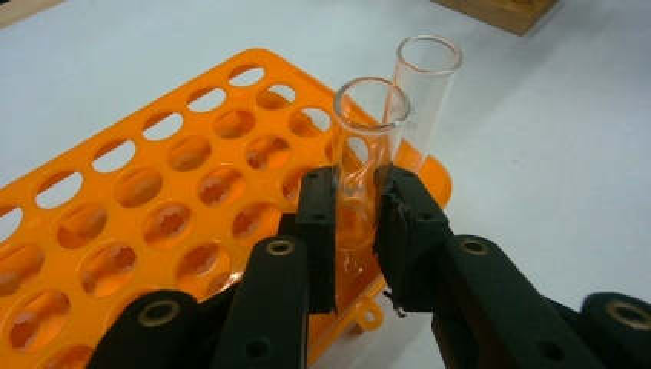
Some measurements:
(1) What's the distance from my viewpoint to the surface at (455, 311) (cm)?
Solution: 6.1 centimeters.
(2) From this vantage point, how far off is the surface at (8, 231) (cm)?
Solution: 17.4 centimeters.
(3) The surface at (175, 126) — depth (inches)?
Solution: 8.2 inches.
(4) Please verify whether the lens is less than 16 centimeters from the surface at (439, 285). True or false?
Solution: True.
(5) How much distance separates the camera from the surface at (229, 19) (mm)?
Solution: 271 millimeters.
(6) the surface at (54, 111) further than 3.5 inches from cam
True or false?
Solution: True.
